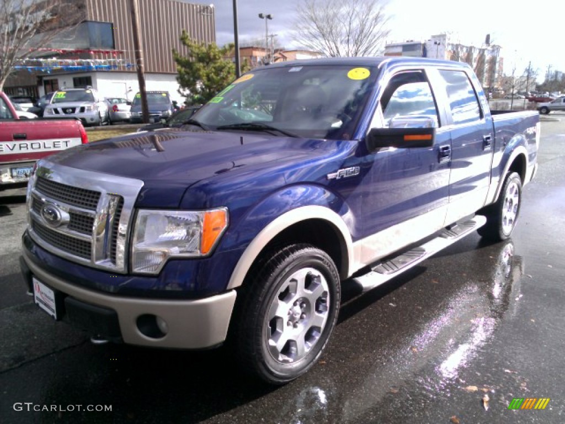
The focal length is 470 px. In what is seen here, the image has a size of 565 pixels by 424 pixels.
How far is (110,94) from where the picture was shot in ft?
123

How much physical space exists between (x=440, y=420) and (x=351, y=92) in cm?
219

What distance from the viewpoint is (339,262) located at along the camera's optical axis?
314 cm

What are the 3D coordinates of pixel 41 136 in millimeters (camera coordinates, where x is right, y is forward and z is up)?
(-3290, 6449, 1036)

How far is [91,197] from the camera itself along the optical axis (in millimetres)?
2432

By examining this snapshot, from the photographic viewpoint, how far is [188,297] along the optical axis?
226 centimetres

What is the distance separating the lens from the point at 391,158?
3303mm

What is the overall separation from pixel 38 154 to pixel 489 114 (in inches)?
224

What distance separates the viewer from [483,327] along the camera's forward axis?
3566 millimetres

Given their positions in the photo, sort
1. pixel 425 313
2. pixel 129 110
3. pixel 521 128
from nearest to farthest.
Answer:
1. pixel 425 313
2. pixel 521 128
3. pixel 129 110

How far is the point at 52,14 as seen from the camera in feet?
58.3

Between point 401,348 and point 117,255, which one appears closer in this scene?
point 117,255

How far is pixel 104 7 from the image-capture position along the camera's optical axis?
36.5 meters

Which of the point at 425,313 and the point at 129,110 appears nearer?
the point at 425,313

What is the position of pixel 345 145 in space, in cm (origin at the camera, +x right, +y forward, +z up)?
(40, 301, 42)

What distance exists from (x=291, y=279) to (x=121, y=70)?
39048 millimetres

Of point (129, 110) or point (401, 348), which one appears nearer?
point (401, 348)

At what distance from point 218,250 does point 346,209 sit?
39.3 inches

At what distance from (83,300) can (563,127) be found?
2972 centimetres

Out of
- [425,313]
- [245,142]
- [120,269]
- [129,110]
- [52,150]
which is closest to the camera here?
[120,269]

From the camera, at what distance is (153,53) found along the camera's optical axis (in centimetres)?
4038

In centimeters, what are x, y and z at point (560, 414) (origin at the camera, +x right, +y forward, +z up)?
(152, 258, -110)

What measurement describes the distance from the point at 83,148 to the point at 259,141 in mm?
1157
